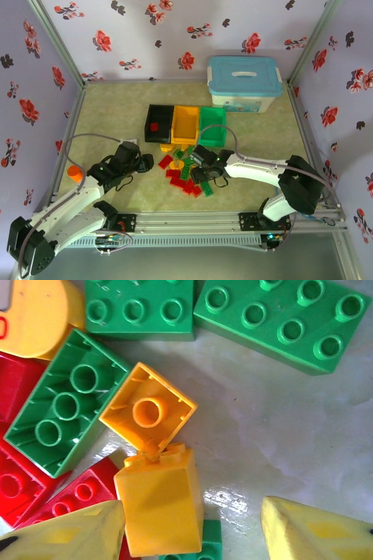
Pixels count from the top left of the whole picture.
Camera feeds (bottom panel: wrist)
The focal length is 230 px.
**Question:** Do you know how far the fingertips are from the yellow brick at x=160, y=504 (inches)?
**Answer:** 0.6 inches.

